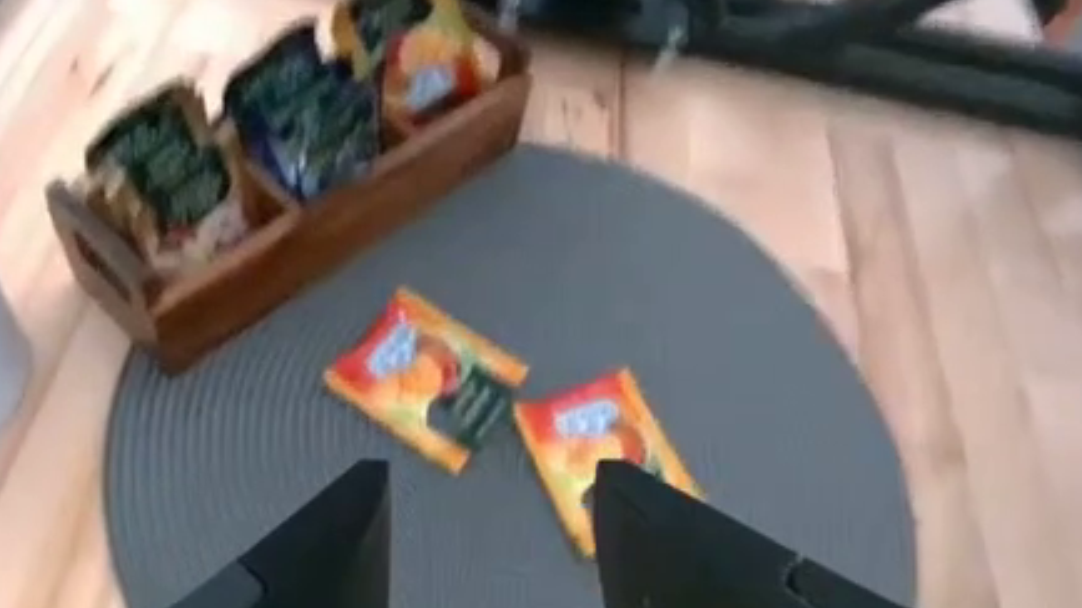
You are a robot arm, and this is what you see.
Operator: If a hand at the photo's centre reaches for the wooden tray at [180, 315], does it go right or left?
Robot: Left
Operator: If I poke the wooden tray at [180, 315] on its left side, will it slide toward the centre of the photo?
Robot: Yes
